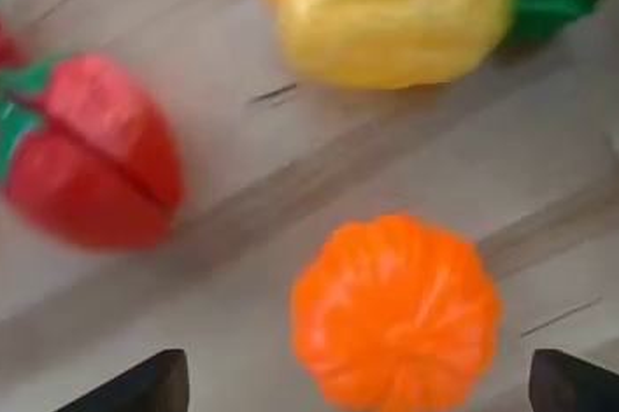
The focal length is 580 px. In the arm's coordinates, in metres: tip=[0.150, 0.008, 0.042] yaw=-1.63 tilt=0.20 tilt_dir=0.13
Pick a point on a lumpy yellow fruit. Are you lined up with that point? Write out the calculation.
Lumpy yellow fruit: pixel (388, 25)
Where the gripper would land: (371, 344)
Offset right in the image ≈ 0.002 m
Offset up in the image ≈ 0.068 m
Image right, in the arm's axes = (cos(yaw), sin(yaw)) = (cos(-1.63), sin(-1.63)) = (-0.059, -0.998)
Image up, in the arm's axes = (-sin(yaw), cos(yaw)) = (0.998, -0.059)
Move = offset right × image right + offset up × image up = 0.002 × (-0.059, -0.998) + 0.068 × (0.998, -0.059) = (0.068, -0.006) m
Goal = tip + move = (0.150, 0.008) + (0.068, -0.006) = (0.218, 0.002) m
Distance to move = √(0.068² + (-0.006)²) = 0.068 m
Lined up (within 0.02 m)? 0.068 ≥ 0.02, so no
